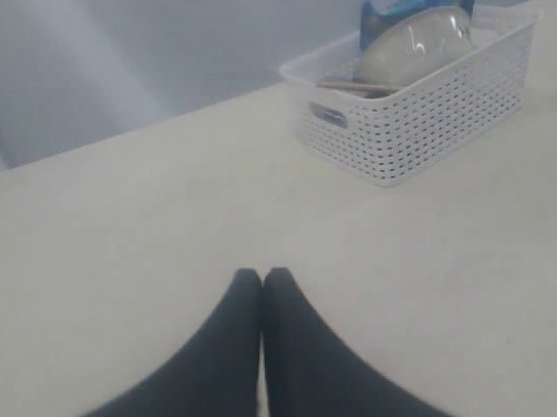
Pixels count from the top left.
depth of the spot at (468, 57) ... 42.2 cm
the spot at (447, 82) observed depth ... 42.2 cm
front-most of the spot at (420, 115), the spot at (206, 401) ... the spot at (206, 401)
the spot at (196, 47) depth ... 77.5 cm
